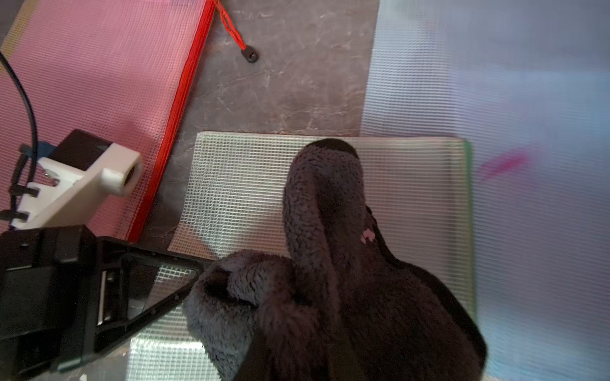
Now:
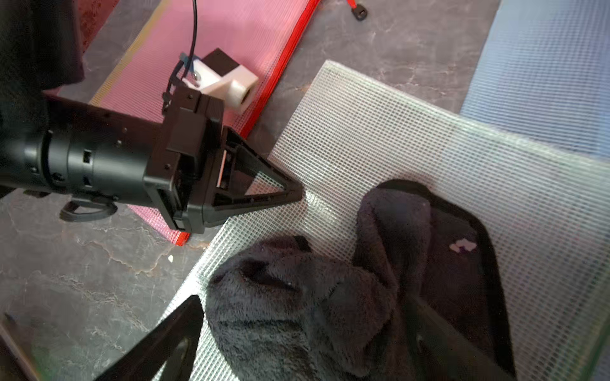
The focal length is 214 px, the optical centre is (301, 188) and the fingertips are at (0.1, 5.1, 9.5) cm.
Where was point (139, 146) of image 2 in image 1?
out of view
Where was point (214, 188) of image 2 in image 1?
[95, 328]
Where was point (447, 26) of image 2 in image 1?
[334, 65]
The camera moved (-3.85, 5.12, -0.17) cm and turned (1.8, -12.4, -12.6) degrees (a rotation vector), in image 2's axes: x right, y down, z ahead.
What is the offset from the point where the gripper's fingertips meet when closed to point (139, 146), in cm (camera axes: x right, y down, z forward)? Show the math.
In image 1: out of view, so can't triangulate
Depth by eye ≈ 13.1 cm
Right of the camera ≈ -9.9 cm
Down from the camera ≈ -2.4 cm
Offset = (right, down, depth) − fingertips = (-9.9, -2.4, 13.1) − (0.1, 5.1, 9.5) = (-10.0, -7.5, 3.6) cm
Would closing now pinch that exact spot? no
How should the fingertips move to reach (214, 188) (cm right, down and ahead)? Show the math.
In image 1: (95, 328)
Lens distortion: small, but non-square pixels can throw off triangulation
Depth by eye ≈ 14.4 cm
Right of the camera = (x − centre x) × depth ÷ focal length = (214 − 301) × 14.4 ÷ 214 = -5.9 cm
Down from the camera = (y − centre y) × depth ÷ focal length = (188 − 188) × 14.4 ÷ 214 = 0.0 cm
Offset = (right, down, depth) − fingertips = (-5.9, 0.0, 14.4) − (0.1, 5.1, 9.5) = (-6.0, -5.1, 4.9) cm
Would closing now pinch that exact spot? no
